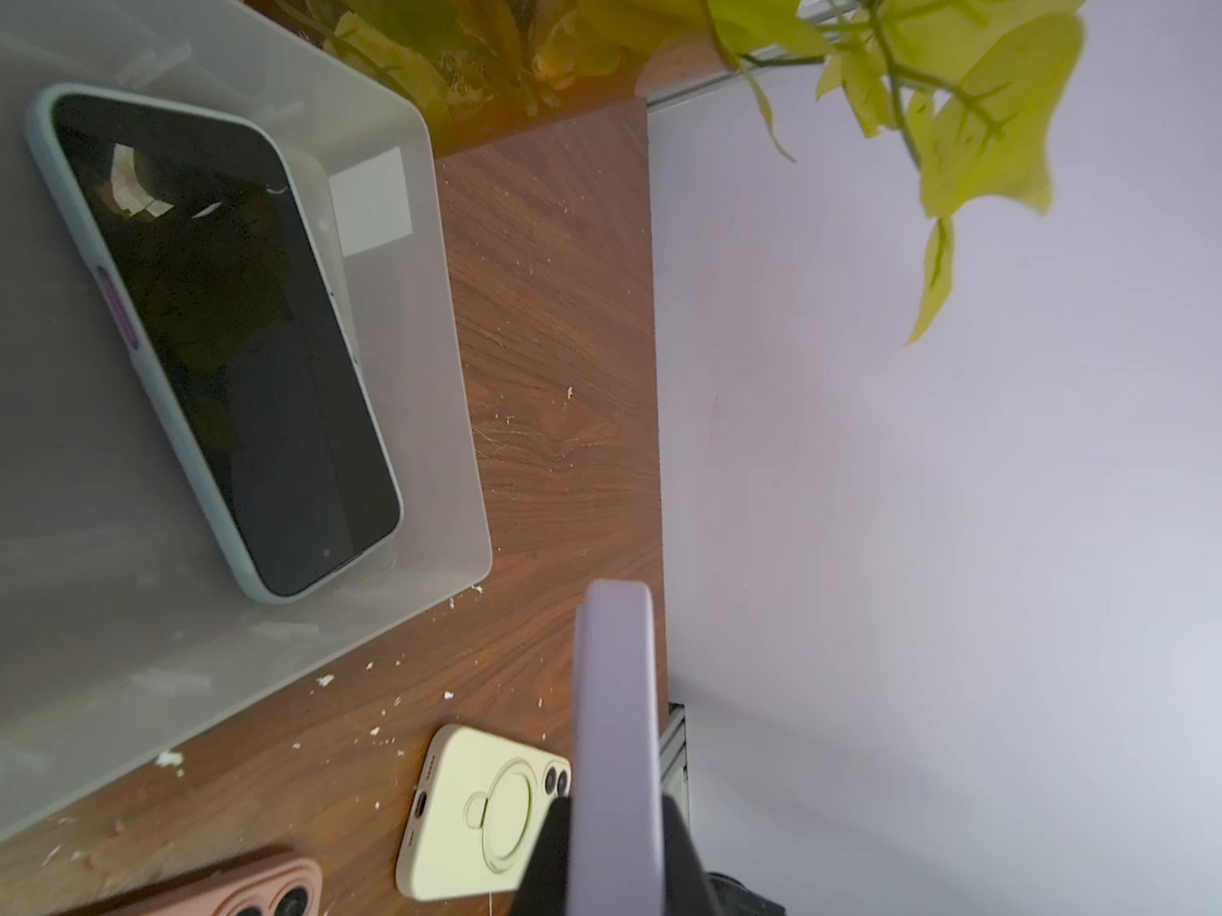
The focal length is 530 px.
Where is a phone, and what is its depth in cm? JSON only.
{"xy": [168, 179], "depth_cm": 16.6}
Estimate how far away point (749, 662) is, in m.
0.641
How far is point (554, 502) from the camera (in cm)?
41.3
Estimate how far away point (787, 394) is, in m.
0.619
